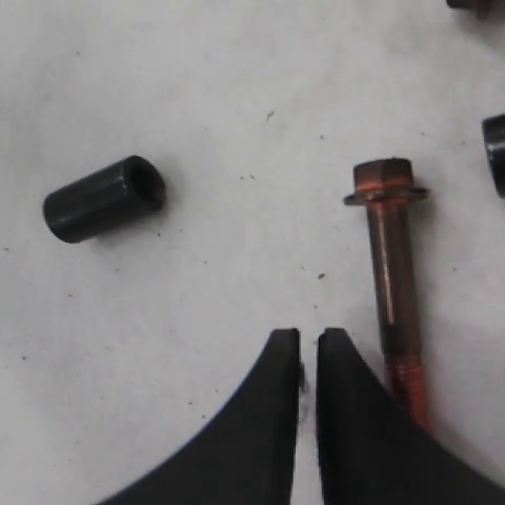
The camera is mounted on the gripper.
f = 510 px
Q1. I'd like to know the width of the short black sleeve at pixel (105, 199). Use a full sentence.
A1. Edge to edge, the short black sleeve at pixel (105, 199) spans 0.017 metres.

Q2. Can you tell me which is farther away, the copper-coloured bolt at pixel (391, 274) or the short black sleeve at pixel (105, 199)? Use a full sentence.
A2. Checking the copper-coloured bolt at pixel (391, 274) against the short black sleeve at pixel (105, 199), the farther from the camera turns out to be the short black sleeve.

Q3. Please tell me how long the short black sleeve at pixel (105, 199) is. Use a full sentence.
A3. The longest visible dimension of the short black sleeve at pixel (105, 199) is 0.038 metres.

